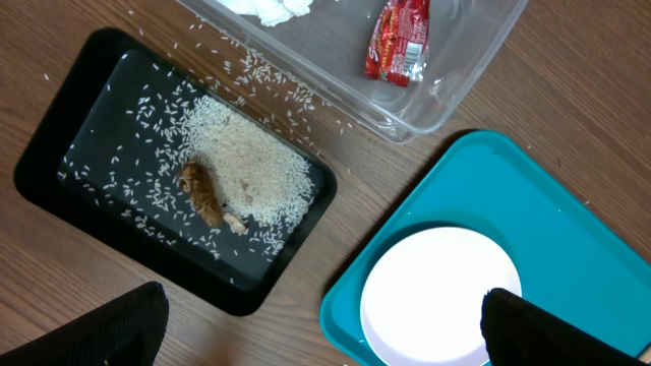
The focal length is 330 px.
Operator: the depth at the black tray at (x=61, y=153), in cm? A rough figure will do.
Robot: 34 cm
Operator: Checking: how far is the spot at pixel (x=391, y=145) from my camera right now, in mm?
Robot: 365 mm
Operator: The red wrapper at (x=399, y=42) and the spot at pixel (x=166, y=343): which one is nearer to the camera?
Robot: the red wrapper at (x=399, y=42)
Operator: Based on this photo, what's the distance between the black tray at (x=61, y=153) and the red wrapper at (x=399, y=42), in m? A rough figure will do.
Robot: 0.36 m
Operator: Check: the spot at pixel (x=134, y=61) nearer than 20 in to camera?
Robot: yes
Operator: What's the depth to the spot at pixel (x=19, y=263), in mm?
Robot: 358 mm
